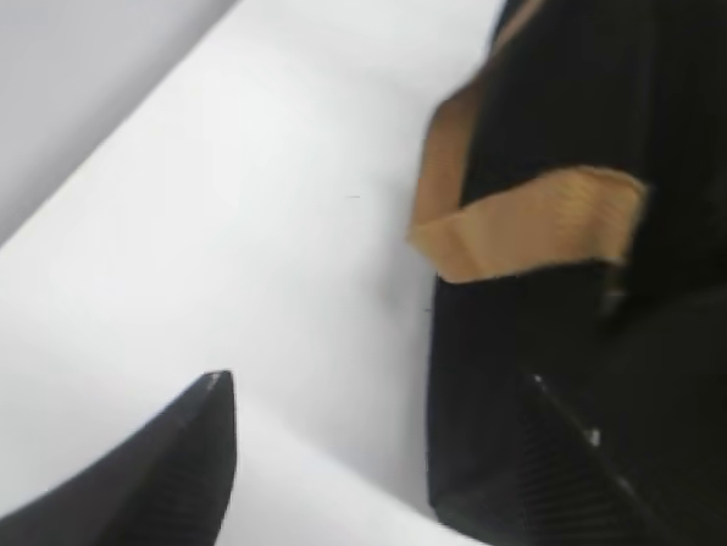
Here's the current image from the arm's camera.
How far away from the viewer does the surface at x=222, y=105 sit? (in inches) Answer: 14.5in
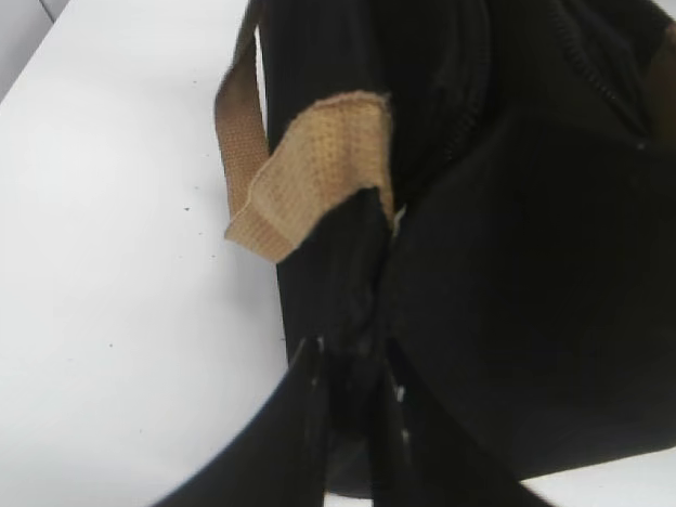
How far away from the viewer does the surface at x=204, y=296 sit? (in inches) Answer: 10.9in
